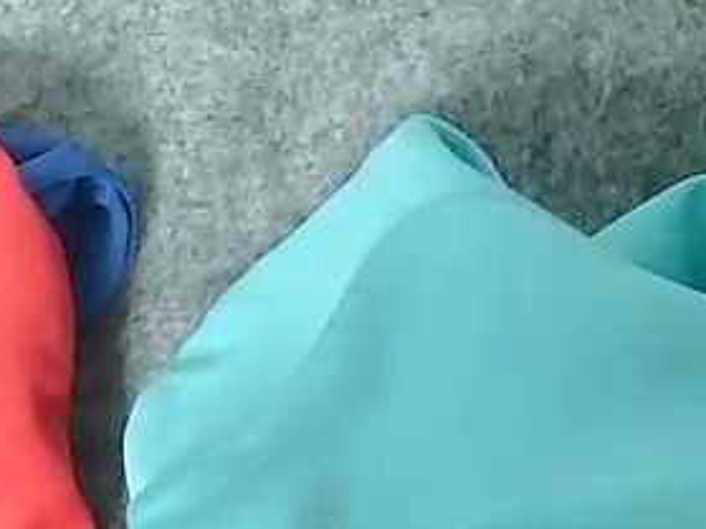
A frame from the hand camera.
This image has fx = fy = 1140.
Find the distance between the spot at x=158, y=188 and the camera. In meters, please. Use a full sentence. The spot at x=158, y=188 sits 0.268 m from the camera.
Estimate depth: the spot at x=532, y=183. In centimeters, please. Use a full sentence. The camera is separated from the spot at x=532, y=183 by 25.2 cm.
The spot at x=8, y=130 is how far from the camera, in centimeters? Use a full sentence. The z-distance from the camera to the spot at x=8, y=130 is 26.1 cm.
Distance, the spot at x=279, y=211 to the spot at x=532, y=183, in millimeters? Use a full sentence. The vector from the spot at x=279, y=211 to the spot at x=532, y=183 has a length of 57 mm.
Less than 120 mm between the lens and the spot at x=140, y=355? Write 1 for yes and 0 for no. 0
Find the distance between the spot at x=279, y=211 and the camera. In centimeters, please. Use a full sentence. Measured from the camera, the spot at x=279, y=211 is 26.2 cm away.
